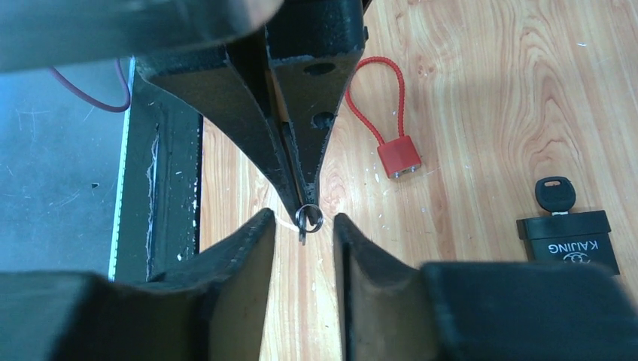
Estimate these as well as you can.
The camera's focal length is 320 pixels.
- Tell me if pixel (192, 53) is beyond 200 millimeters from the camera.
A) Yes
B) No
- B
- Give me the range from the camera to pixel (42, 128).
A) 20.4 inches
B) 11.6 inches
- A
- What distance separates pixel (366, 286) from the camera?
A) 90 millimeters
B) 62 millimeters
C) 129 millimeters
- B
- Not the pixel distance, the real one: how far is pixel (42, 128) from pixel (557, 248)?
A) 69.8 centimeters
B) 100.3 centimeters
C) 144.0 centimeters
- A
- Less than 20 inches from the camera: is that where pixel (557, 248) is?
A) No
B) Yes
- B
